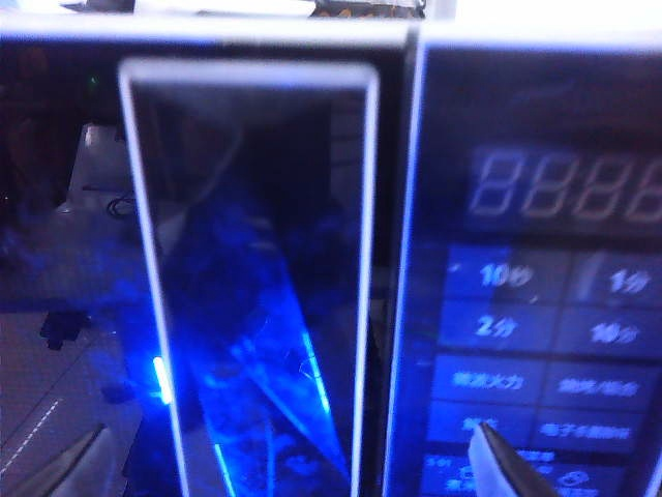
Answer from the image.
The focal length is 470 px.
A string stretched from point (226, 152) to point (235, 78) would measure 1 cm.
A string stretched from point (490, 379) to point (387, 470) would measure 4 cm.
A string stretched from point (412, 232) to point (85, 38) would measure 8 cm.
Along the camera's viewing axis, point (529, 380) is 12 cm out.
